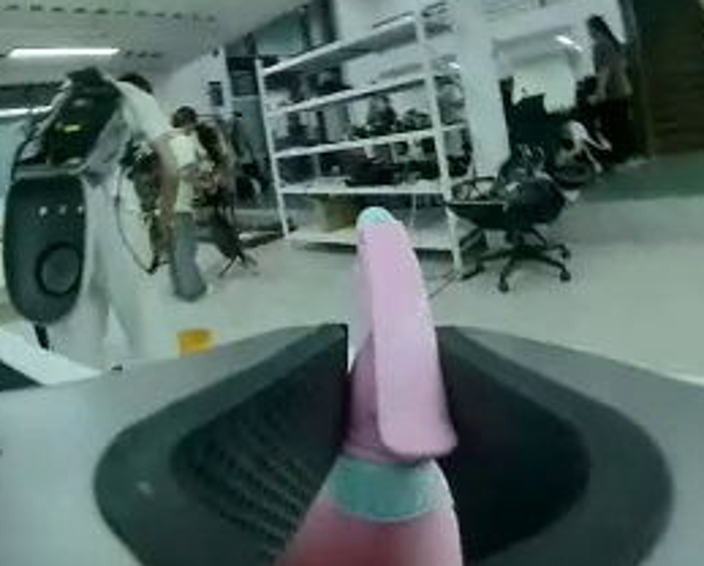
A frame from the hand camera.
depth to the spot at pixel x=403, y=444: 4.1in.
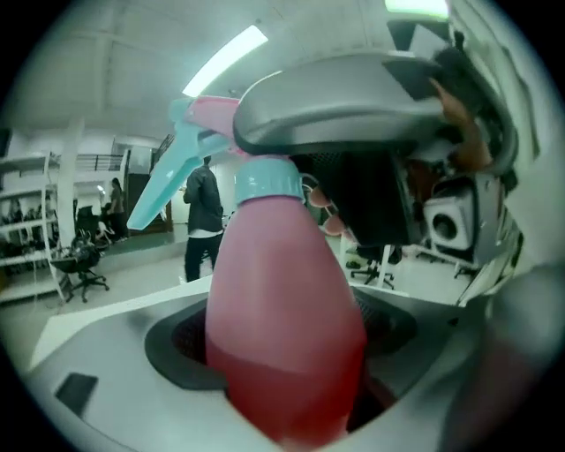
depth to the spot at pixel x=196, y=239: 43.6in.
